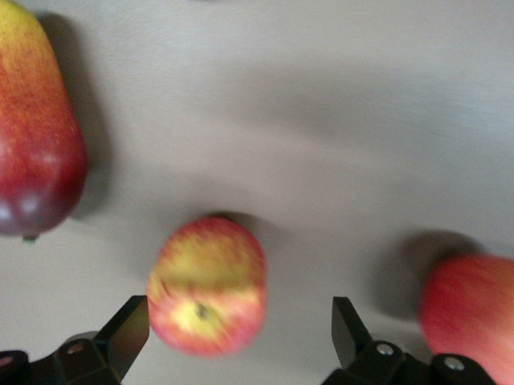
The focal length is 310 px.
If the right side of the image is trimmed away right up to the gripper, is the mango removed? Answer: No
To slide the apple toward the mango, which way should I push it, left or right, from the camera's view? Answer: Left
